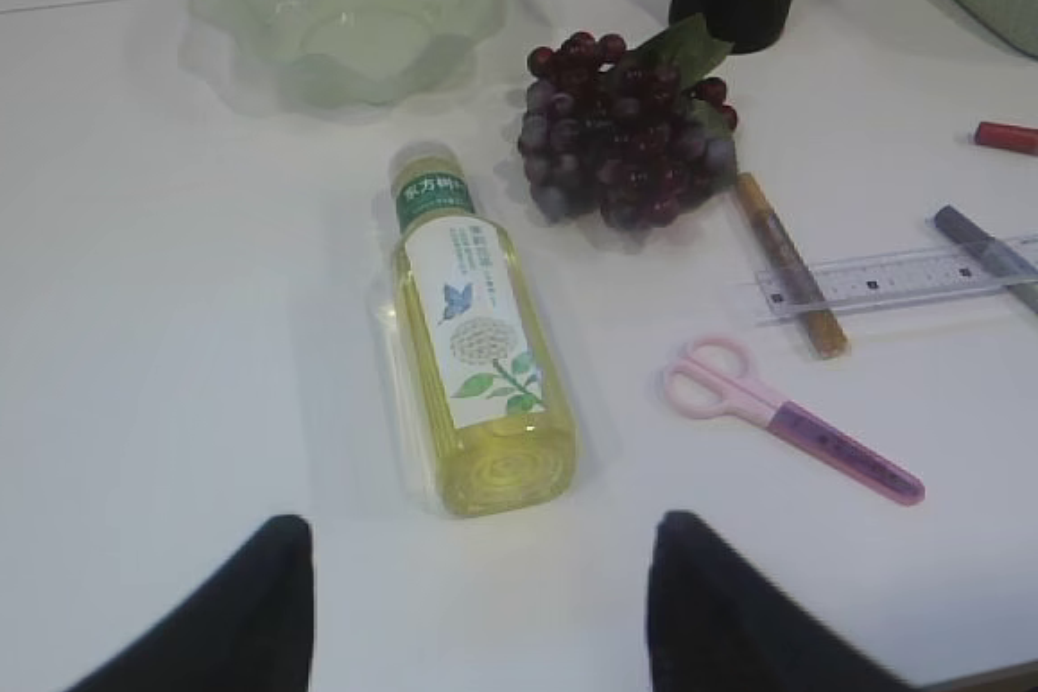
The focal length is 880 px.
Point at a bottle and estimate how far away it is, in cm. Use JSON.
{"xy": [502, 425], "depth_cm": 34.3}
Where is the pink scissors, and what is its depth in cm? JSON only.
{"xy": [748, 398], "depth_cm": 42.0}
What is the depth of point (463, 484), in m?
0.36
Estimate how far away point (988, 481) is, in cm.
39.4
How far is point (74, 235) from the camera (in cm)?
49.9
